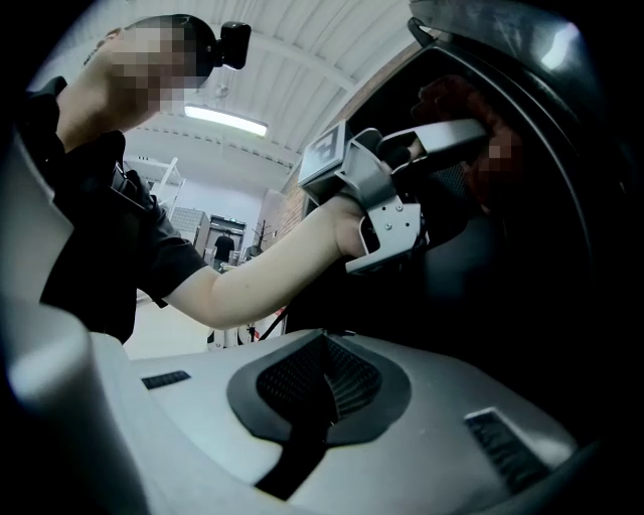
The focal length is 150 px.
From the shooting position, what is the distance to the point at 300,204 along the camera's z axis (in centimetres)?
161.6

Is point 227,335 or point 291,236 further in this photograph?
point 227,335

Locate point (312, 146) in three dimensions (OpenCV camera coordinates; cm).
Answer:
(-1.2, -12.4, 15.2)

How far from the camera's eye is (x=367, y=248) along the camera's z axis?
0.127 metres

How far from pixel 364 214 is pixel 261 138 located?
2886 millimetres

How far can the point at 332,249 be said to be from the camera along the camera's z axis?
0.160m

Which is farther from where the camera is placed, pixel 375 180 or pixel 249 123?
pixel 249 123

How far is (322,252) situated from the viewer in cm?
16.1

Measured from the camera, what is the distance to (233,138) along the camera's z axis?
1.954 m

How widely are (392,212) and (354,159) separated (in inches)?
2.08

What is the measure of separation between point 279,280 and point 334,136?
0.166 meters

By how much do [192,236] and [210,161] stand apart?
1.480 metres

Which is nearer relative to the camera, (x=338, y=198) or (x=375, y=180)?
(x=375, y=180)

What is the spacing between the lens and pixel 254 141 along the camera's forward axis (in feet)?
6.819

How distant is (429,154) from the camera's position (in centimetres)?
8.5

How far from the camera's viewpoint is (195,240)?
2.492m

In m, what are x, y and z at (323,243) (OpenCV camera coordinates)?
(0.000, -0.011, 0.158)
